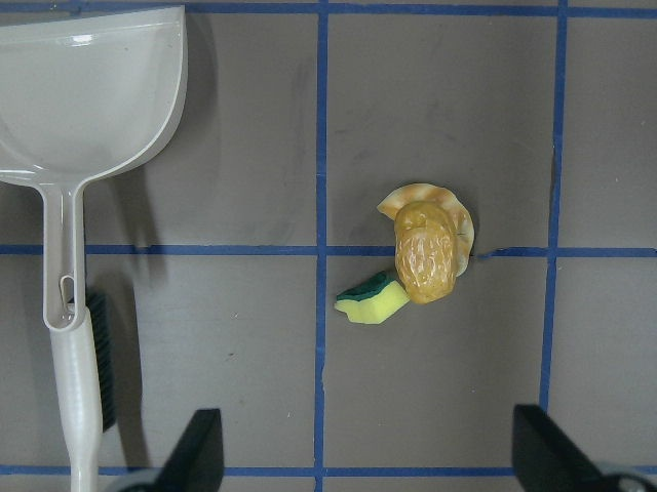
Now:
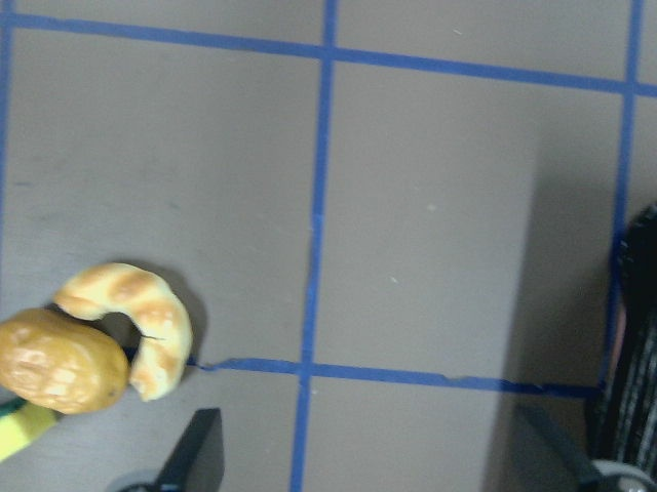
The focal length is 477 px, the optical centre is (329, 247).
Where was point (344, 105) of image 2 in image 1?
[575, 50]
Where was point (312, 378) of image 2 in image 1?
[557, 259]
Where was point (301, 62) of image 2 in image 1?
[542, 20]
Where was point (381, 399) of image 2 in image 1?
[608, 270]
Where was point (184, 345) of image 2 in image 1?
[472, 239]
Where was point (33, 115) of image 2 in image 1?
[346, 79]
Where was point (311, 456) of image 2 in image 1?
[559, 316]
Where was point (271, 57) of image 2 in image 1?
[520, 19]
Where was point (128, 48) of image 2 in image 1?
[414, 22]
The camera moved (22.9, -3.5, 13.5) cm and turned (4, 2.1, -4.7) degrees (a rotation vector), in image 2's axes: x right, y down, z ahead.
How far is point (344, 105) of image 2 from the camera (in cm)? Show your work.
Match in image 1: (575, 50)
Lens distortion: small
Corrected for the turn = (575, 50) rotated by (-4, -2.1, 4.7) degrees = (561, 110)
Parallax in x = 561 - 344 = 217 px
Pixels from centre = 561 - 329 = 232 px
Depth = (focal length * move right - pixels from centre * move ahead) / parallax = (477 * 22.9 - 232 * 13.5) / 217 = (10923.3 - 3132) / 217 = 7791.3 / 217 = 35.9 cm
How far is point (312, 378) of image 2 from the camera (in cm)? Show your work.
Match in image 1: (557, 259)
Lens distortion: small
Corrected for the turn = (557, 259) rotated by (-4, -2.1, 4.7) degrees = (534, 310)
Parallax in x = 534 - 312 = 222 px
Pixels from centre = 534 - 329 = 205 px
Depth = (focal length * move right - pixels from centre * move ahead) / parallax = (477 * 22.9 - 205 * 13.5) / 222 = (10923.3 - 2767.5) / 222 = 8155.8 / 222 = 36.7 cm
